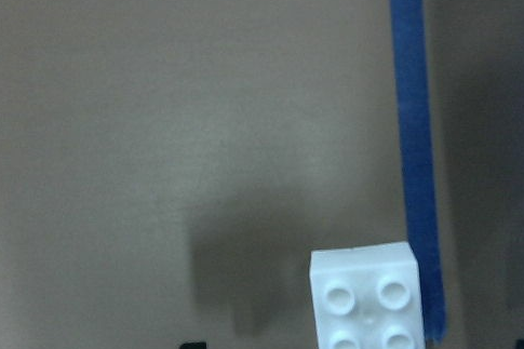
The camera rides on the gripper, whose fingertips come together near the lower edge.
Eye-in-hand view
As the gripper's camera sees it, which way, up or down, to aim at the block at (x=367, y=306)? up
